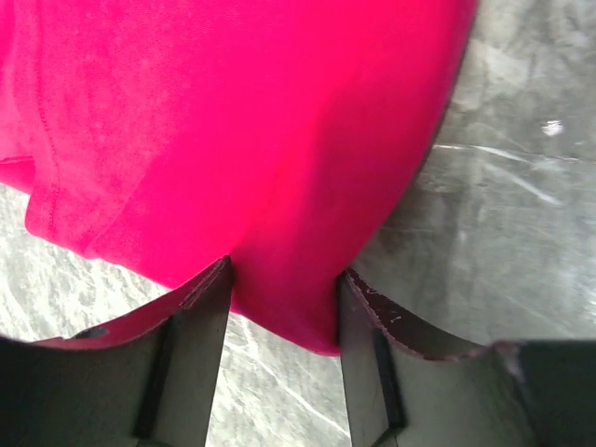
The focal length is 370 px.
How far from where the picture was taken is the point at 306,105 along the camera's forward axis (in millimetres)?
132

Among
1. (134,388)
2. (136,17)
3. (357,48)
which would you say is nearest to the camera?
(134,388)

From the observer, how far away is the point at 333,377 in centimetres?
16.3

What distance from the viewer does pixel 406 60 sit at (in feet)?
0.386

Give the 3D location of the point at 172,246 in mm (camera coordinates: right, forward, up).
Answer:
(-58, 171, -10)

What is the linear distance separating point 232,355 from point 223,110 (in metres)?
0.122

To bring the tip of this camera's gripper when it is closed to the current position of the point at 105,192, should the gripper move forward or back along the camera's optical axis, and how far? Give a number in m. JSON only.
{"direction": "forward", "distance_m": 0.040}

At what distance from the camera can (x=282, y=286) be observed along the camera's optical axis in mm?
143

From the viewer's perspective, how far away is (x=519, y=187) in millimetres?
118

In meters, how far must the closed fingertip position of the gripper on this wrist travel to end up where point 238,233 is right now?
0.024

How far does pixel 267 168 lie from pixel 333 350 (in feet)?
0.260

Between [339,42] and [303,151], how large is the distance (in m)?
0.039

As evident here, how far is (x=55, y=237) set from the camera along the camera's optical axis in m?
0.214

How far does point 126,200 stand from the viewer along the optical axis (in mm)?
183

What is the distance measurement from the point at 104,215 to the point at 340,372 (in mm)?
143

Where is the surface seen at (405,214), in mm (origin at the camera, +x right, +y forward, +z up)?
(41, 137, 4)

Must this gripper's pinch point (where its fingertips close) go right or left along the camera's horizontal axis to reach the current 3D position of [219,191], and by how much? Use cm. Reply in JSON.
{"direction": "left", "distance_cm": 2.8}

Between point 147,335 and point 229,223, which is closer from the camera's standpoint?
point 147,335

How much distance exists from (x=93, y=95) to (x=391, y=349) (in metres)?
0.192

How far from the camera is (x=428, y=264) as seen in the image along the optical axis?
136mm

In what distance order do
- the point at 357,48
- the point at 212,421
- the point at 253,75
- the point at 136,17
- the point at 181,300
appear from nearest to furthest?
the point at 181,300 < the point at 357,48 < the point at 253,75 < the point at 136,17 < the point at 212,421

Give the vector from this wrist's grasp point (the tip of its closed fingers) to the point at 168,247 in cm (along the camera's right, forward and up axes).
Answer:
(-5.5, 2.3, 0.8)

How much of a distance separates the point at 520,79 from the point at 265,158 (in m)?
0.091

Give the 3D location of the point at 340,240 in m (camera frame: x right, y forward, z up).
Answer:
(0.016, 0.138, -0.006)

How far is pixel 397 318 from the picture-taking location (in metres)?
0.087

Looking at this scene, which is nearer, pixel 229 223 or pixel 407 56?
pixel 407 56

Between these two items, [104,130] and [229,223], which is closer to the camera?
[229,223]
